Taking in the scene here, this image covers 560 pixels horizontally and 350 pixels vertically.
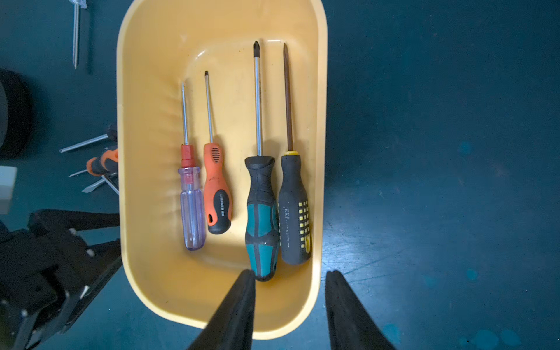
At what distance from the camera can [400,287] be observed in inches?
7.41

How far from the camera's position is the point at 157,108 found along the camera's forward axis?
7.51 inches

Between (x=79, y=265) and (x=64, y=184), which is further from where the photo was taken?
(x=64, y=184)

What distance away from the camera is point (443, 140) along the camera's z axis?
0.178 metres

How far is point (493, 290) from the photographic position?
0.173 meters

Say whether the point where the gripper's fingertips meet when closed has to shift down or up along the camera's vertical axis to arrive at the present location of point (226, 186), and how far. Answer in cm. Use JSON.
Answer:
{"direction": "up", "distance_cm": 3.7}

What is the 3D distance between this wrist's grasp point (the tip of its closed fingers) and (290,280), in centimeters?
10.0

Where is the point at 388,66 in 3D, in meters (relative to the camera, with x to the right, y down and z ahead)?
(0.101, -0.093, 0.185)

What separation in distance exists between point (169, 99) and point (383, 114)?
8.45 inches

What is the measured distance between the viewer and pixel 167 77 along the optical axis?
19.9 centimetres

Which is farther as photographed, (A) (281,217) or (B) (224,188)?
(B) (224,188)

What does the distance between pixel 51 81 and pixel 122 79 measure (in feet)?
0.739

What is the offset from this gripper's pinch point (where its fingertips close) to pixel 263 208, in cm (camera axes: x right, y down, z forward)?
(-2.1, -2.0, 8.5)

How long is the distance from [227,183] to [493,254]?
0.256 metres

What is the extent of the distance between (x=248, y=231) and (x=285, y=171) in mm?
63

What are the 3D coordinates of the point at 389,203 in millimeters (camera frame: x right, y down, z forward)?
(104, 27, 188)

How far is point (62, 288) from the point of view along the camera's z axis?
143 mm

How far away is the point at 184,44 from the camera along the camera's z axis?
0.197 m

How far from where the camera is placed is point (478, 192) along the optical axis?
174mm

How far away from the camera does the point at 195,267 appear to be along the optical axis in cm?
20.7

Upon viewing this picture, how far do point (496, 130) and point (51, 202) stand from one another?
20.78 inches

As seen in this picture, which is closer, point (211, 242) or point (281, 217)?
point (281, 217)

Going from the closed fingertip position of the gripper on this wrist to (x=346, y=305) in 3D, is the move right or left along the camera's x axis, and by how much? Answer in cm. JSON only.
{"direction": "right", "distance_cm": 1.8}

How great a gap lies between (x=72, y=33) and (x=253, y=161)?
31.3 centimetres

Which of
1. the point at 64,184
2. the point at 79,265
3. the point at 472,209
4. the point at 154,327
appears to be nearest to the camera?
the point at 79,265

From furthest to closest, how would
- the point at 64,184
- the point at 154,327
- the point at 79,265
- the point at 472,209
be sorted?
the point at 64,184
the point at 154,327
the point at 472,209
the point at 79,265

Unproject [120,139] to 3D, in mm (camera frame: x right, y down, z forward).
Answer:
(-134, -26, 163)
